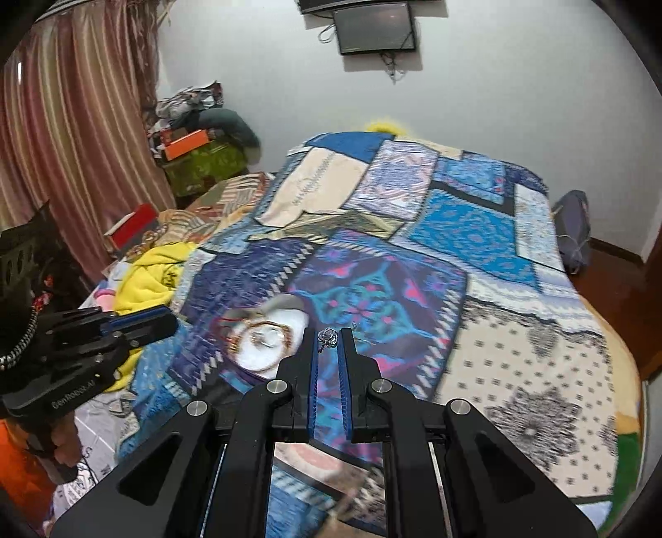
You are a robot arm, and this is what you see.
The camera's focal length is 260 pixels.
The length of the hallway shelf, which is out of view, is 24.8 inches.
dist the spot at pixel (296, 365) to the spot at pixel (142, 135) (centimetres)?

205.4 centimetres

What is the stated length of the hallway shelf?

24.8 inches

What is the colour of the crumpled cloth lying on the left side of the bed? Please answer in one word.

Yellow

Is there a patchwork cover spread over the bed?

Yes, there is.

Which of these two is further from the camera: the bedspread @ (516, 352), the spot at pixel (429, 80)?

That would be the spot at pixel (429, 80).

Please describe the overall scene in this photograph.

The photograph shows a room with a bed covered by a patterned patchwork spread, with black gripper jaws holding a small shiny object in the foreground. A striped curtain and a pile of assorted belongings are on the left, and a dark screen-like panel is mounted on the pale wall. Another black gripper is visible at the left edge, near a person's hand.

